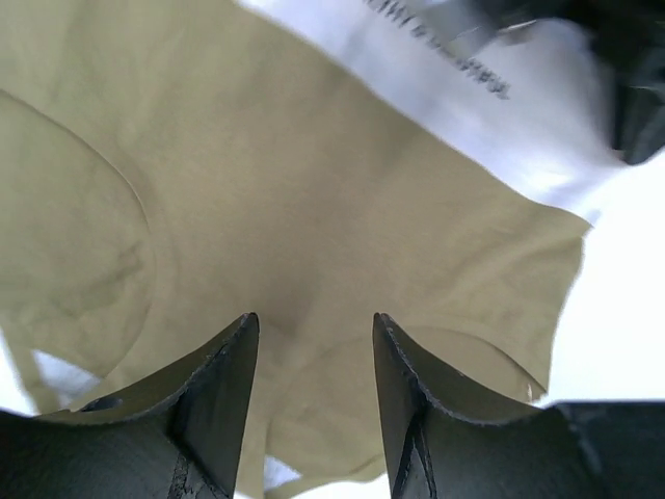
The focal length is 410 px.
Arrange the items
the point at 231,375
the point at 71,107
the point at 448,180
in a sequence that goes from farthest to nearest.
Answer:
the point at 448,180
the point at 71,107
the point at 231,375

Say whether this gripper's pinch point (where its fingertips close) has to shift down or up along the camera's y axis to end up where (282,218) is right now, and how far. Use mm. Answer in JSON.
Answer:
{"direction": "up", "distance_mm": 40}

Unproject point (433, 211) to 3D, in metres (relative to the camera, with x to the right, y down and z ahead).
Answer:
(0.048, -0.021, 0.205)

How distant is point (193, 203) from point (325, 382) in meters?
0.11

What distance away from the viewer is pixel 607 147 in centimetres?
21.9

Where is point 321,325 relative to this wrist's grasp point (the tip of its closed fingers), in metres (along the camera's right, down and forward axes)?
(-0.001, 0.012, 0.056)

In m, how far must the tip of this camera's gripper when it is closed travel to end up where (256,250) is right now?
0.06

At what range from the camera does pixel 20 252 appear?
173 millimetres

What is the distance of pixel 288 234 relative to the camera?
0.630ft

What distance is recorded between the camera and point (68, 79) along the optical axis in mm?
166

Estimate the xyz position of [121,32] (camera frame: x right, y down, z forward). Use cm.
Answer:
(-9.1, -9.2, 16.6)

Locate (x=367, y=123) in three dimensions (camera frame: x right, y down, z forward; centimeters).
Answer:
(1.3, -6.1, 19.1)

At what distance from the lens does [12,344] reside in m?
0.18

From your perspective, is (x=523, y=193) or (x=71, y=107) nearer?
(x=71, y=107)

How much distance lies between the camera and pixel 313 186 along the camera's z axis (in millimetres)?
191

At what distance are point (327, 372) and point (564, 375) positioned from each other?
14.3 centimetres

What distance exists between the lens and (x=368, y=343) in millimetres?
211

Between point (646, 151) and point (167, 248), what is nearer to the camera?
point (167, 248)

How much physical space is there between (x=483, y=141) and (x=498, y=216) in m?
0.04

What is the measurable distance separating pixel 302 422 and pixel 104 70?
18.8 cm

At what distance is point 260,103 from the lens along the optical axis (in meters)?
0.18

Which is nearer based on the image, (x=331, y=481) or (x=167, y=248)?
(x=167, y=248)

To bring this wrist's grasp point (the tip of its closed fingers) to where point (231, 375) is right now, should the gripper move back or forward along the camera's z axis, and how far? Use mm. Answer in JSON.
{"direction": "back", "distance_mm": 44}

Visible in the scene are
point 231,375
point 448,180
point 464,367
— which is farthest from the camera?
point 464,367

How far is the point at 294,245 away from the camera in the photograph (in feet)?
0.64

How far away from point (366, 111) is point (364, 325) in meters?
0.11

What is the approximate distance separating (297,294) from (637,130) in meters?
0.19
